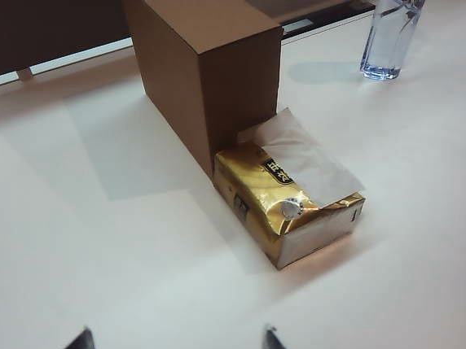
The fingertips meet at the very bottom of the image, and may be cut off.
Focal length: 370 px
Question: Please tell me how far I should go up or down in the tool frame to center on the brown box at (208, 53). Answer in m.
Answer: The up/down offset of the brown box at (208, 53) from the tool axis, in the gripper's own frame, is 0.031 m up.

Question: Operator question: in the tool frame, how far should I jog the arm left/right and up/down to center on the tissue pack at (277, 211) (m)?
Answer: Aligning the claw with the tissue pack at (277, 211) in the gripper's own frame takes 0.068 m right and 0.103 m down.

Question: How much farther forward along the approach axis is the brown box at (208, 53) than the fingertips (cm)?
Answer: Still 28.5 cm.

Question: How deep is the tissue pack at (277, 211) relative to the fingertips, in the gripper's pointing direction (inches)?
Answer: The tissue pack at (277, 211): 9.3 in.

